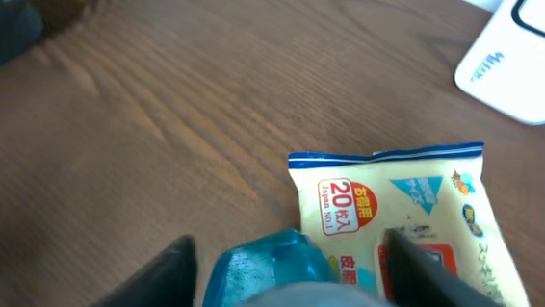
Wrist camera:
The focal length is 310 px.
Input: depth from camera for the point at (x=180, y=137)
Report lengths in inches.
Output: Its depth is about 9.5 inches.
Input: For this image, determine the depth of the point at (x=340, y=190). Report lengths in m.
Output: Looks like 0.193 metres.
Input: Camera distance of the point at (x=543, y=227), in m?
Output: About 0.221 metres from the camera.
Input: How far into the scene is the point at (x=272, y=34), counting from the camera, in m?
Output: Roughly 0.307 metres from the viewpoint.
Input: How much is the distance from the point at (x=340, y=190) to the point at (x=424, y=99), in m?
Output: That's roughly 0.146 metres.
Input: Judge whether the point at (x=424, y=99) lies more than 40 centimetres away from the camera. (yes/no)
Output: No.
